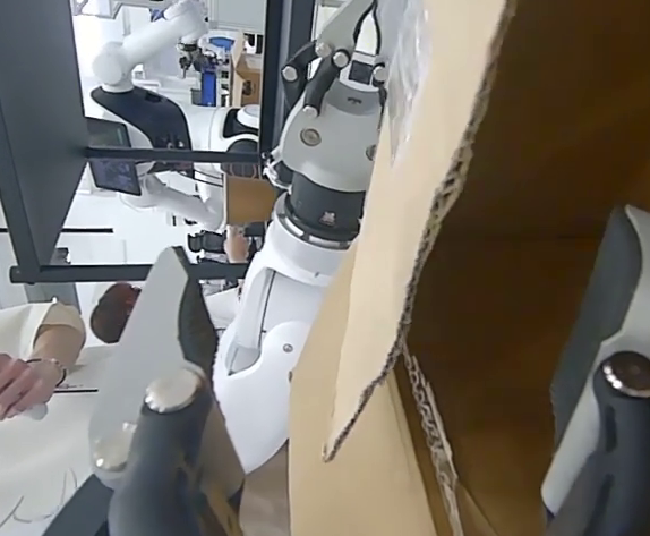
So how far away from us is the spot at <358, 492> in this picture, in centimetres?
Close to 21.9 centimetres.

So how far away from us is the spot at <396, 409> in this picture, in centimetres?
Close to 19.6 centimetres.

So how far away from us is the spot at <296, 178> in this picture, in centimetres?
Close to 34.0 centimetres.

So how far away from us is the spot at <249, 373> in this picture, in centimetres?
Close to 38.9 centimetres.

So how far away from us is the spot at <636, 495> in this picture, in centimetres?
Close to 6.7 centimetres.

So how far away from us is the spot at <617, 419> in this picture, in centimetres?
Close to 7.4 centimetres.

